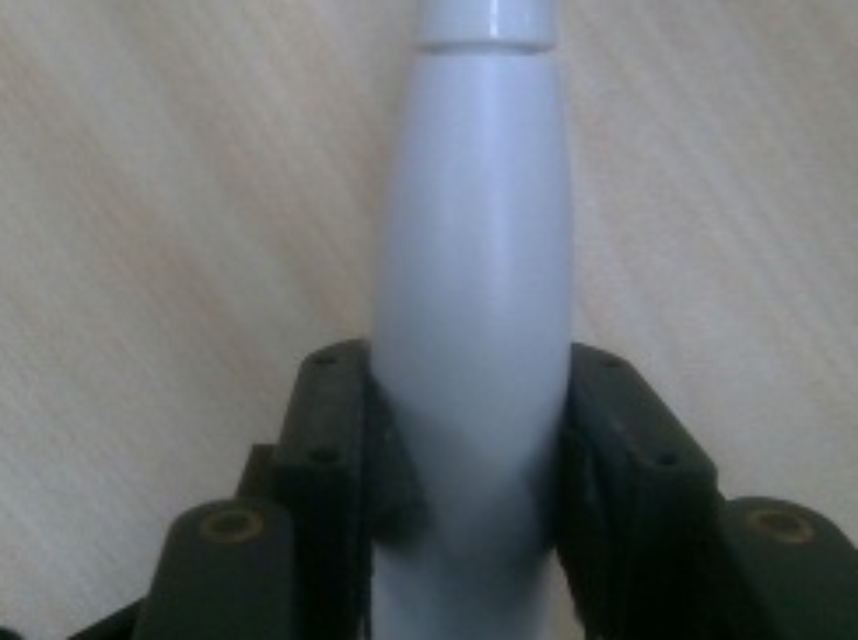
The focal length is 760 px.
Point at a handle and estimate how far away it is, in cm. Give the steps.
Location: (471, 386)
Edges: (372, 348), (568, 351)
Apparent span = √((568 - 372)² + (351 - 348)²) = 196 px
Physical span ≈ 2.3 cm
Distance = focal length × physical span / apparent span = 760 × 2.3 / 196 = 8.9 cm
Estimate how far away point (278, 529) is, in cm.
6.9
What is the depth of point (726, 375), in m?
0.127
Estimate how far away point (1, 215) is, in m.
0.119
